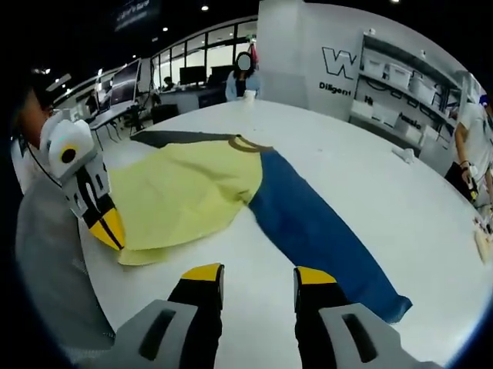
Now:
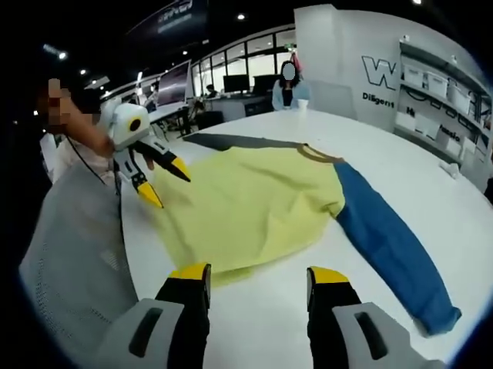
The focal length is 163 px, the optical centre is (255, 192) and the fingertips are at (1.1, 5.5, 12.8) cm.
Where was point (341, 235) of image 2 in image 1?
[252, 222]
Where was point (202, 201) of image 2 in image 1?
[134, 197]
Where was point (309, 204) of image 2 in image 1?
[222, 193]
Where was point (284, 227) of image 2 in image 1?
[193, 215]
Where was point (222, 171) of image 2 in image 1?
[155, 167]
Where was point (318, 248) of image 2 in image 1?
[226, 234]
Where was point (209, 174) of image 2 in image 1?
[144, 172]
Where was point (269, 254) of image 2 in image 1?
[176, 240]
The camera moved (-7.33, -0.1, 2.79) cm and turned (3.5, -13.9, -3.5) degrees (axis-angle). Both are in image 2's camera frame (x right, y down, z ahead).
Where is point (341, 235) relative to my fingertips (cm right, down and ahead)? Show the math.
Match in image 1: (252, 222)
Lens distortion: too large to triangulate
Depth by eye ~ 20.4 cm
Right of the camera ~ 12.2 cm
Down from the camera ~ 6.2 cm
From the fingertips = (right, down, depth) - fingertips = (12.2, 6.2, 20.4) - (1.1, 5.5, 12.8) = (11.1, 0.7, 7.6) cm
Between the fingers? no
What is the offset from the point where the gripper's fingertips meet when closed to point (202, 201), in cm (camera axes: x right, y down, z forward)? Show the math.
Match in image 1: (134, 197)
Lens distortion: too large to triangulate
Depth by eye ~ 27.5 cm
Right of the camera ~ -9.4 cm
Down from the camera ~ 1.7 cm
From the fingertips = (right, down, depth) - fingertips = (-9.4, 1.7, 27.5) - (1.1, 5.5, 12.8) = (-10.5, -3.8, 14.7) cm
Between the fingers? no
